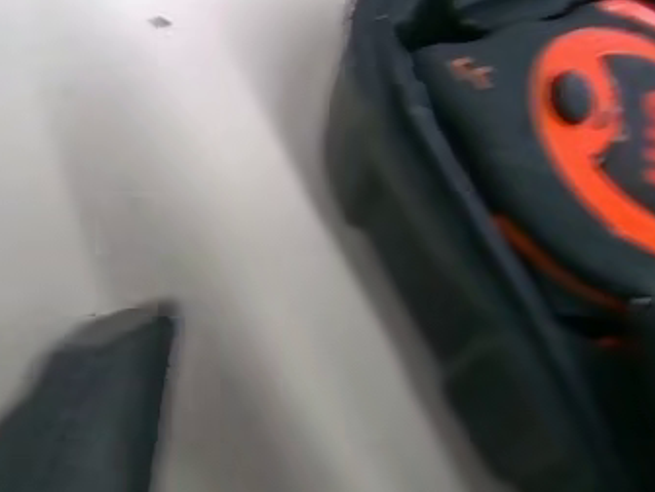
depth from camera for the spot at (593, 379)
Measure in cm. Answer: I'd estimate 9.6 cm.
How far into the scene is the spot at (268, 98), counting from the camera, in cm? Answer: The spot at (268, 98) sits about 14.1 cm away.
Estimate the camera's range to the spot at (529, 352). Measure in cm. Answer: About 9.5 cm from the camera.
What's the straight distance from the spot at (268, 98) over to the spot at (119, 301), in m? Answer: My estimate is 0.048 m.
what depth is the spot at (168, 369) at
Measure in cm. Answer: Estimated at 10.4 cm.
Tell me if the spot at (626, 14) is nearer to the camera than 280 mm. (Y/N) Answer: Y
